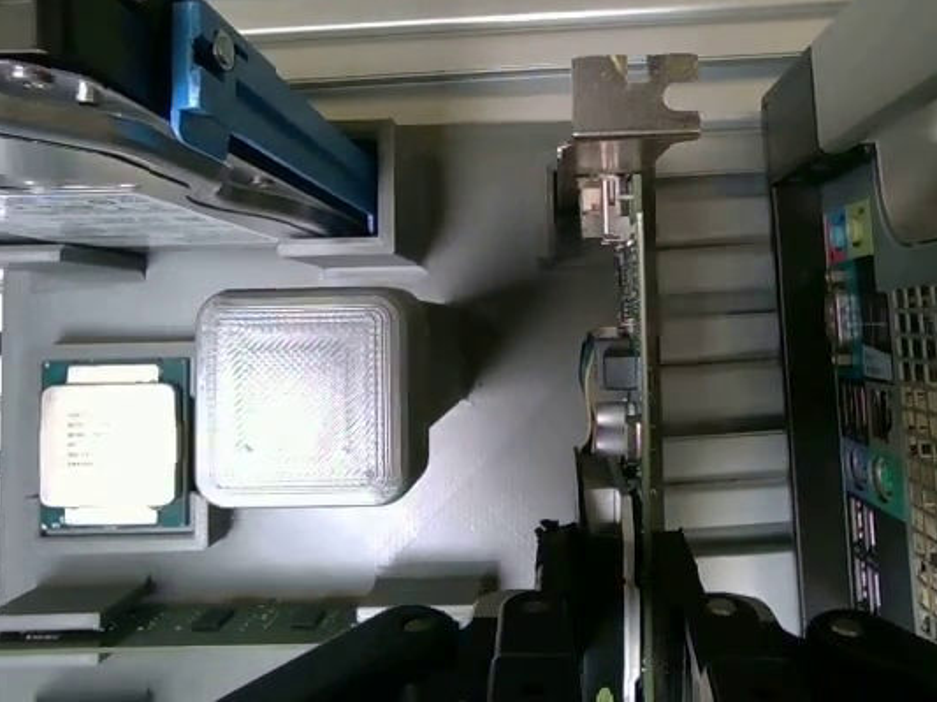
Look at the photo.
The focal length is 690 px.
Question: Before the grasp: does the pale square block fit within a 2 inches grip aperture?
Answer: Yes.

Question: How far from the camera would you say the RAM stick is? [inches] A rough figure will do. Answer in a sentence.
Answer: The camera is 8 inches from the RAM stick.

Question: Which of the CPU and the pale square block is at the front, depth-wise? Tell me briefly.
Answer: The pale square block, by the look of it.

